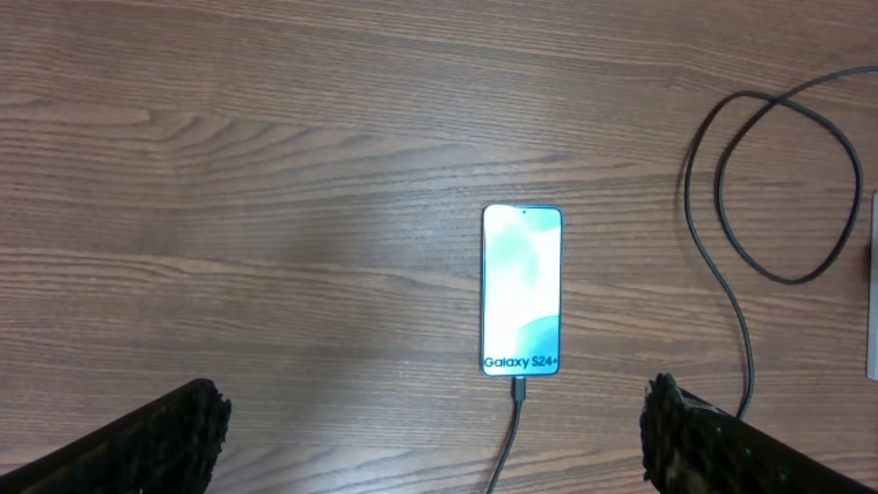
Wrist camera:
| the phone seen at (519, 227) range from camera | 0.415 m. |
| end effector lateral offset to the phone seen at (519, 227) | Right: 0.073 m. |
